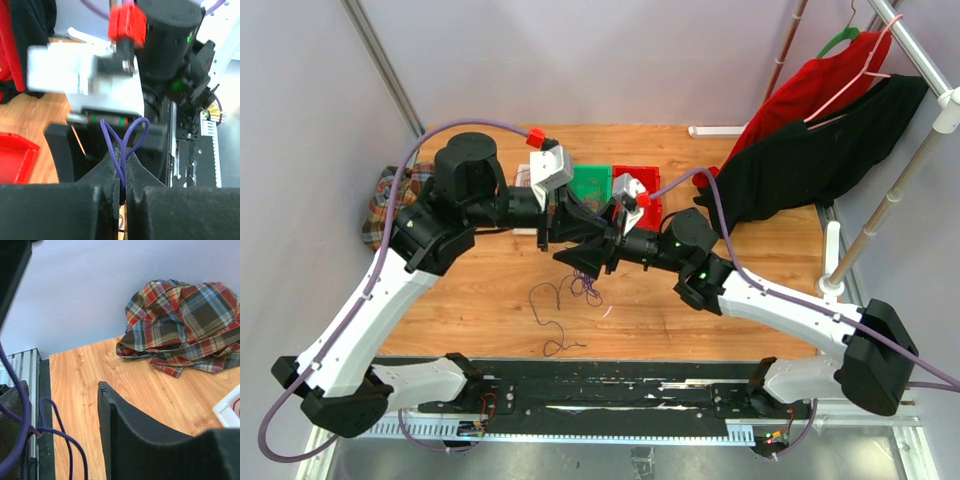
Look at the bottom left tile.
(1) depth of the white bin at (235, 411)
No need to be exact. Spell it out.
Solution: forty-six centimetres
(2) depth of the surface at (110, 280)
No need to be exact. Spell it out.
Solution: sixty-five centimetres
(3) depth of the surface at (57, 297)
No need to be exact. Spell it out.
Solution: sixty-four centimetres
(4) depth of the surface at (230, 370)
No need to be exact. Spell it out.
Solution: fifty-eight centimetres
